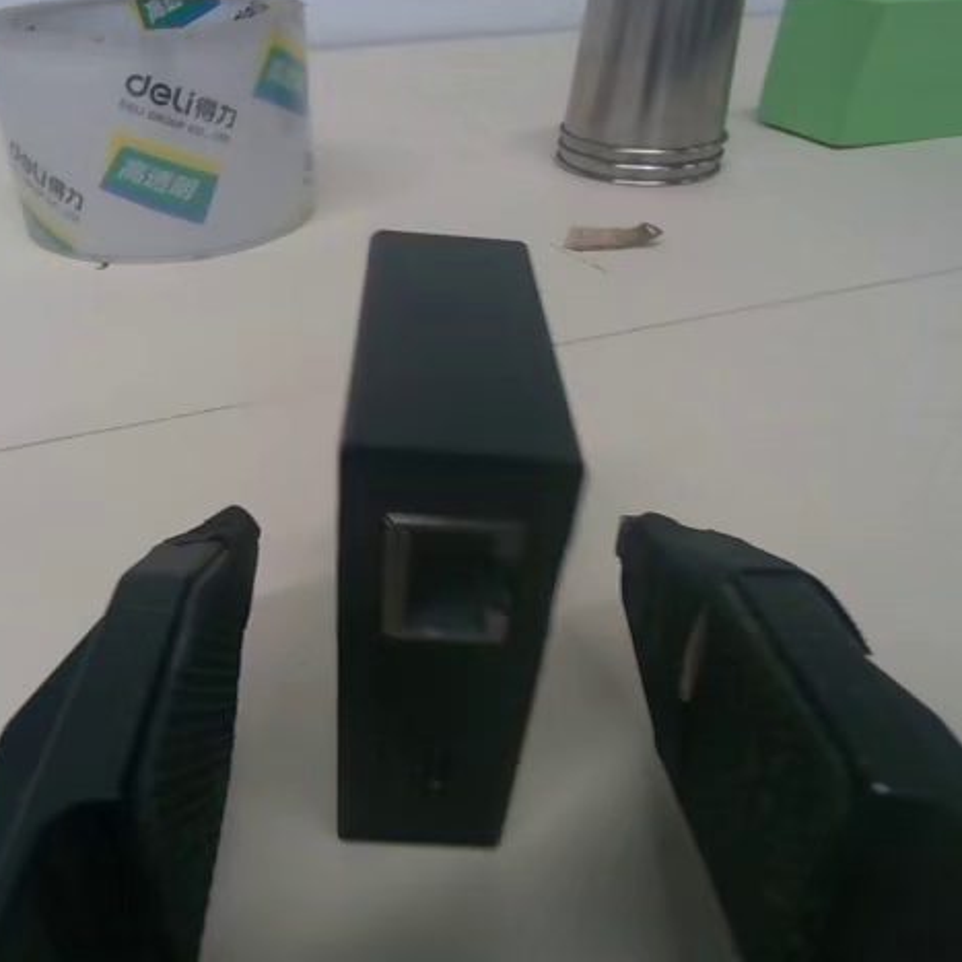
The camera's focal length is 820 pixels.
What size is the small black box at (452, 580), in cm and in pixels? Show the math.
Physical size ≈ 7.5 cm
Edge pixels: (434, 843), (477, 239)
Size in pixels = √((477 − 434)² + (843 − 239)²) = 606 px
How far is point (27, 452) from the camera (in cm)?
17.3
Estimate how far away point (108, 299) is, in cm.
23.6
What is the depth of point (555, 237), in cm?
27.2
